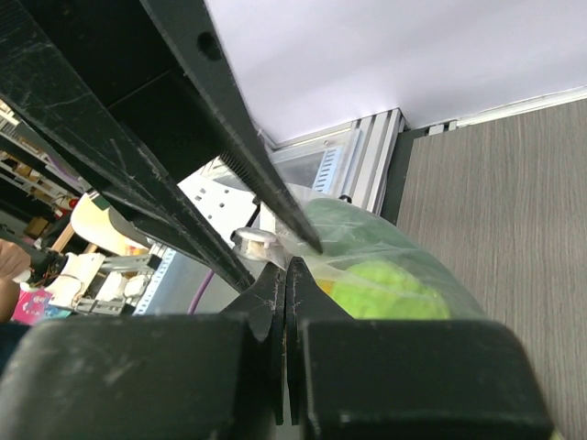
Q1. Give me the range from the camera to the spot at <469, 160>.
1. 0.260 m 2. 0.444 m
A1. 2

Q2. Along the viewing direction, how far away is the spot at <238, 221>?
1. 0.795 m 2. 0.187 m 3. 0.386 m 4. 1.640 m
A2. 3

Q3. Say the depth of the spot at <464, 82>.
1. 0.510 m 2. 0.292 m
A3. 1

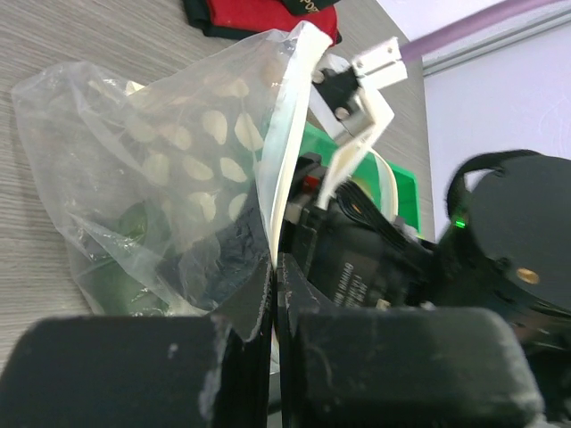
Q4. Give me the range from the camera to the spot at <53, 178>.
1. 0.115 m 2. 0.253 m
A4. 2

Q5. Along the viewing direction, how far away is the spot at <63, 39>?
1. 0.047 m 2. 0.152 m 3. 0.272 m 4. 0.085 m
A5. 3

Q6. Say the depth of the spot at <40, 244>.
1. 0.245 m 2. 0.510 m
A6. 1

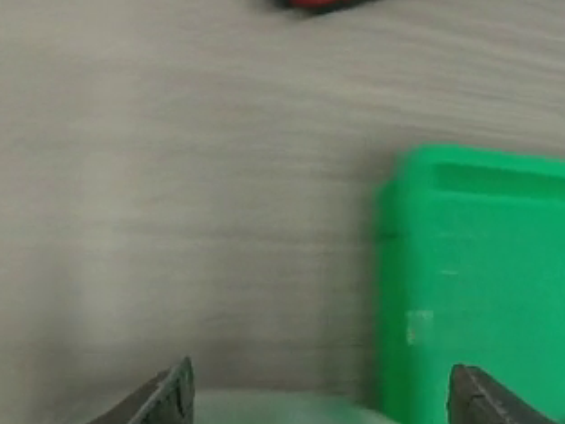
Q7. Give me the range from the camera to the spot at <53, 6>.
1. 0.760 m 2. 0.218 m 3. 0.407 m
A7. 3

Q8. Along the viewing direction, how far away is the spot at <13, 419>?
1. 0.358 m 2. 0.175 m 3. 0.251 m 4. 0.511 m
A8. 1

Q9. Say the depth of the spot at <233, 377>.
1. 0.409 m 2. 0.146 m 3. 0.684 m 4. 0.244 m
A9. 1

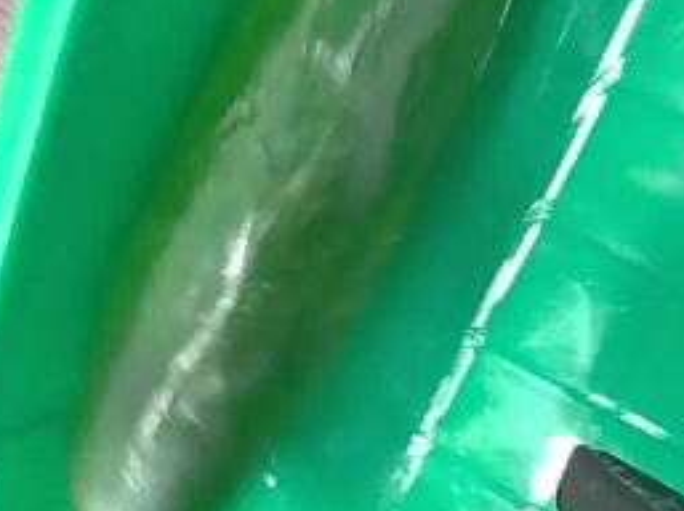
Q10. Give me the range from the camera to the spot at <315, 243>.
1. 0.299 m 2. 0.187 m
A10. 2

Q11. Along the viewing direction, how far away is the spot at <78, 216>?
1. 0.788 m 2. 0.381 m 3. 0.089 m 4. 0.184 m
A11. 4

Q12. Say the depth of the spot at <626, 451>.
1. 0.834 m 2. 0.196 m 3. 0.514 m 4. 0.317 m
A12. 2

